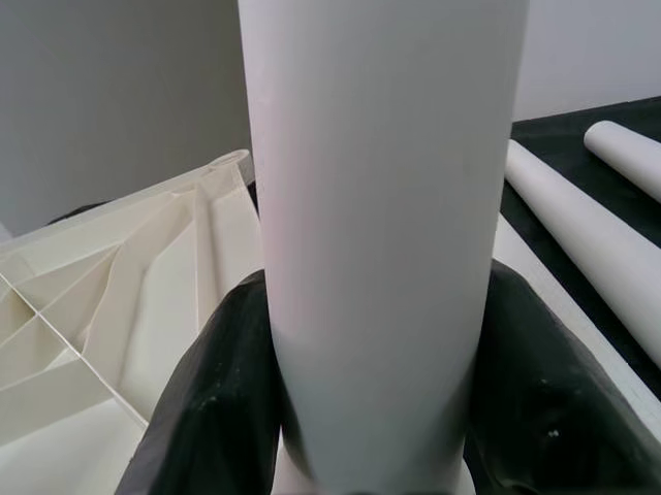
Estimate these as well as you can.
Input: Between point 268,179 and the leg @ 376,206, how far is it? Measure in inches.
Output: 0.7 inches
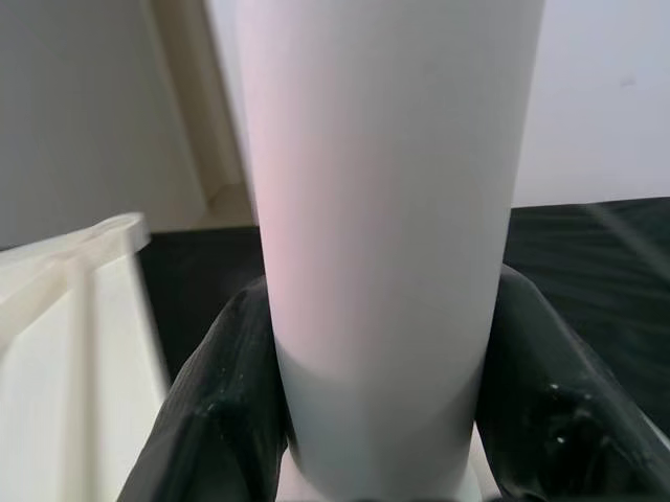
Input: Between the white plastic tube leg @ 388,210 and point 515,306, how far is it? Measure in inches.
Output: 1.1 inches
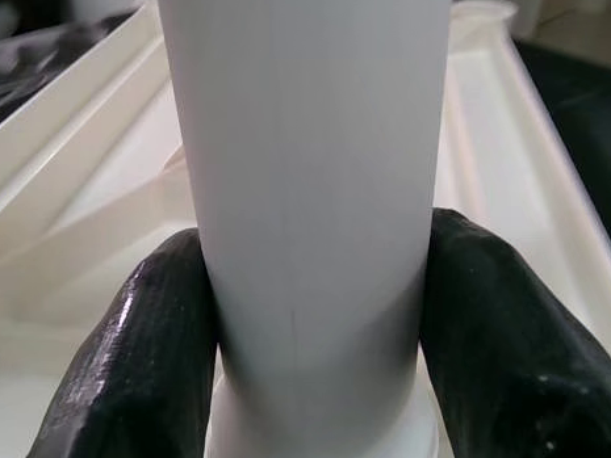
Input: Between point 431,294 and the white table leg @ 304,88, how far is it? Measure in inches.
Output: 1.5 inches
